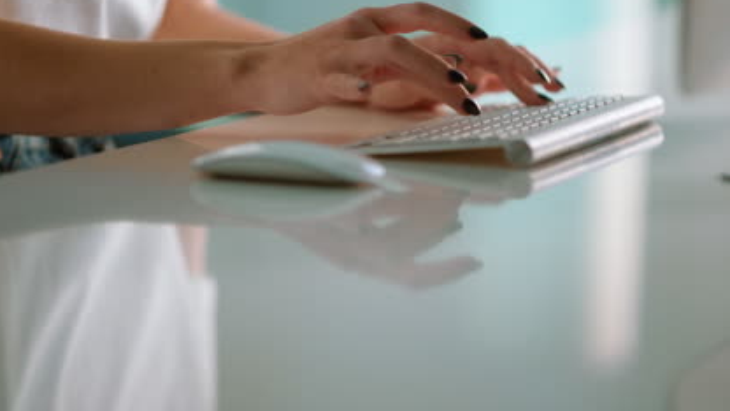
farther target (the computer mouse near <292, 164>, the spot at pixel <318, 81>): the spot at pixel <318, 81>
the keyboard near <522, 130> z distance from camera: 87.8 cm
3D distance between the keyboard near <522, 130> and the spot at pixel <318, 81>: 14.3 cm
